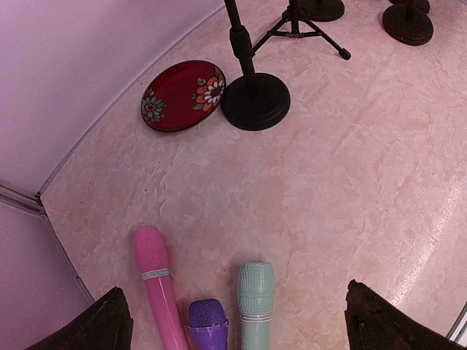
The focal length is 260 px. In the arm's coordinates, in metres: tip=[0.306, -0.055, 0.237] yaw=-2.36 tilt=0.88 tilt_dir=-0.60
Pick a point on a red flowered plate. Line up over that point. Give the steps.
Red flowered plate: pixel (182, 95)
Where the gripper would land: (278, 284)
Error right in the image ~ -0.140 m
Error up in the image ~ 0.312 m
Image right, in the arm's axes = (cos(yaw), sin(yaw)) = (cos(-2.36), sin(-2.36)) = (-0.710, -0.704)
Image up, in the arm's axes = (-sin(yaw), cos(yaw)) = (0.704, -0.710)
Move = error right * image right + error up * image up = -0.140 * (-0.710, -0.704) + 0.312 * (0.704, -0.710) = (0.319, -0.123) m
Goal = tip + move = (0.306, -0.055) + (0.319, -0.123) = (0.625, -0.178) m
Distance to move = sqrt(0.319**2 + (-0.123)**2) = 0.342 m
Lined up before moving (within 0.02 m)? 0.342 >= 0.02, so no
